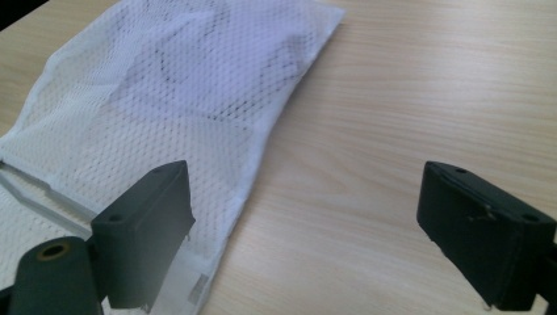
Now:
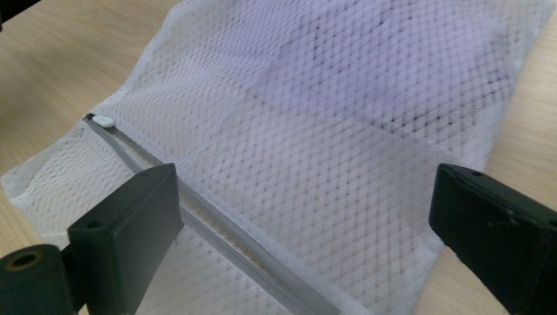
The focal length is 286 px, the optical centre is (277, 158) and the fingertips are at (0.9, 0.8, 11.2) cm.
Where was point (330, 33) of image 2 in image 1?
[166, 54]
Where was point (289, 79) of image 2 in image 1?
[137, 93]
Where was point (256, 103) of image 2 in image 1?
[110, 115]
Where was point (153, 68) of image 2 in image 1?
[39, 107]
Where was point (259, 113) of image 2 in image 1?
[113, 123]
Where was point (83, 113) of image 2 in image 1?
out of view
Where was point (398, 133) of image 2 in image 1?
[218, 118]
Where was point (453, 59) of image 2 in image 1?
[254, 59]
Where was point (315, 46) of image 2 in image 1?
[156, 65]
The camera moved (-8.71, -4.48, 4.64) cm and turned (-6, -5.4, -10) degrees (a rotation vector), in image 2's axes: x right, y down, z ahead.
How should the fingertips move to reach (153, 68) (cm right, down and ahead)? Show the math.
Same point in image 1: (39, 107)
Lens distortion: small
Corrected for the turn = (39, 107) rotated by (6, 5.4, 10) degrees = (89, 43)
Disparity in x = 89 − 153 = -64 px
Pixels from centre = 89 − 277 = -188 px
Depth = (focal length × move right − pixels from centre × move ahead) ÷ disparity = (286 × (-8.71) − (-188) × 4.64) ÷ (-64) = (-2491.06 − (-872.32)) ÷ (-64) = -1618.74 ÷ (-64) = 25.3 cm
Right of the camera = (x − centre x) × depth ÷ focal length = (153 − 277) × 25.3 ÷ 286 = -11.0 cm
Down from the camera = (y − centre y) × depth ÷ focal length = (68 − 158) × 25.3 ÷ 286 = -8.0 cm
From the fingertips = (right, down, depth) − fingertips = (-11.0, -8.0, 25.3) − (0.9, 0.8, 11.2) = (-11.9, -8.8, 14.1) cm
Would the fingertips close on that exact spot? no
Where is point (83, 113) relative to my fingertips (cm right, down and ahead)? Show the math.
Same point in image 1: out of view, so can't triangulate
Depth by eye ≈ 26.0 cm
Right of the camera ≈ -17.8 cm
Down from the camera ≈ -4.1 cm
From the fingertips = (right, down, depth) − fingertips = (-17.8, -4.1, 26.0) − (0.9, 0.8, 11.2) = (-18.7, -4.9, 14.8) cm
Would the fingertips close on that exact spot? no
